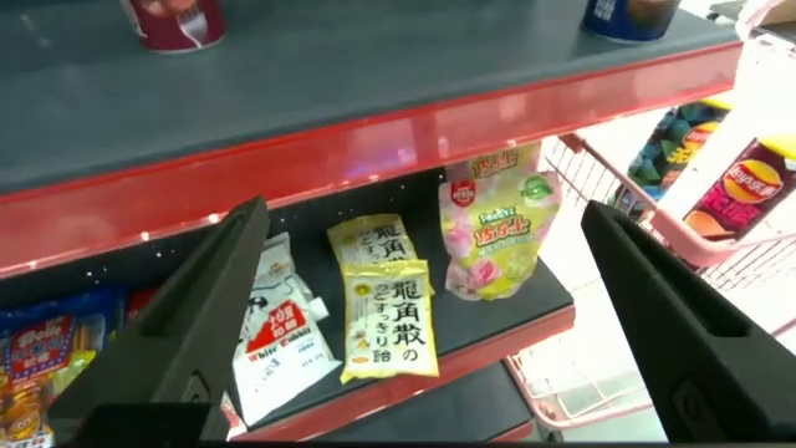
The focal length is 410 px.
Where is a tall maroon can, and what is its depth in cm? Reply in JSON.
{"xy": [178, 25], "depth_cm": 29.6}
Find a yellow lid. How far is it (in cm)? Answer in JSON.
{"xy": [780, 143], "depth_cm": 42.7}
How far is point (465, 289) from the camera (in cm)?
62.0
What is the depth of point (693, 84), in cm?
32.6
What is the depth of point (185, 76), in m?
0.285
